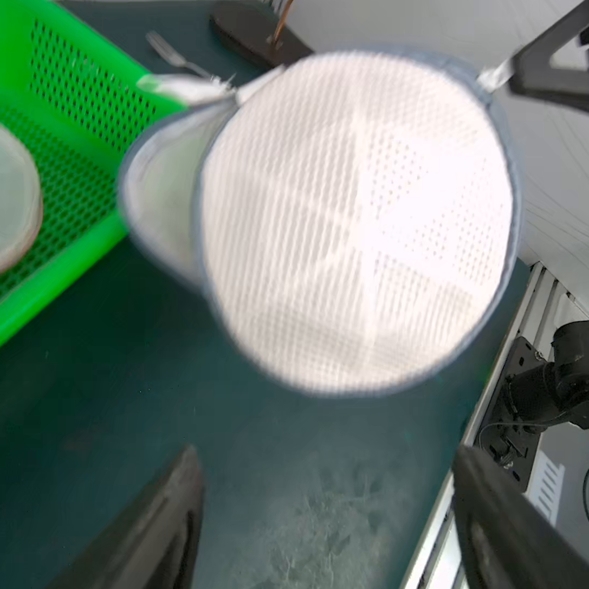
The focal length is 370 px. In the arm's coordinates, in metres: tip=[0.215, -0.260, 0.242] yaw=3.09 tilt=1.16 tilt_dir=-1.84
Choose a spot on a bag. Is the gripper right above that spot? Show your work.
Bag: at (356, 218)
Going straight down, the gripper lands at: (187, 522)
Gap right in the picture ≈ 0.009 m
Gap up in the picture ≈ 0.082 m
Picture right, in the arm's axes = (cos(yaw), sin(yaw)) = (cos(3.09), sin(3.09)) = (-0.999, 0.052)
Picture up, in the arm's axes = (-sin(yaw), cos(yaw)) = (-0.052, -0.999)
Move = gap right × picture right + gap up × picture up = 0.009 × (-0.999, 0.052) + 0.082 × (-0.052, -0.999) = (-0.013, -0.081) m
New position = tip + move = (0.215, -0.260) + (-0.013, -0.081) = (0.202, -0.341) m
Distance to move = √((-0.013)² + (-0.081)²) = 0.082 m
Lined up (within 0.02 m)? 0.082 ≥ 0.02, so no
